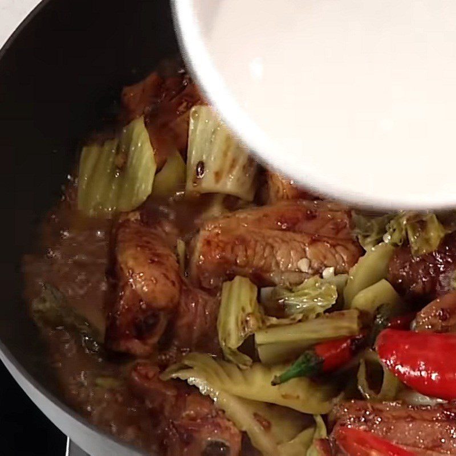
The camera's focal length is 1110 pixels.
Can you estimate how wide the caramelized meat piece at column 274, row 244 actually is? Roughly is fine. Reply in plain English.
I'd put it at 3 cm.

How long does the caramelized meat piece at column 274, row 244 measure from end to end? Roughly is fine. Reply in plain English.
Somewhere around 6 cm.

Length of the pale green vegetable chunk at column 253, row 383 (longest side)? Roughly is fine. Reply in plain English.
Probably 6 cm.

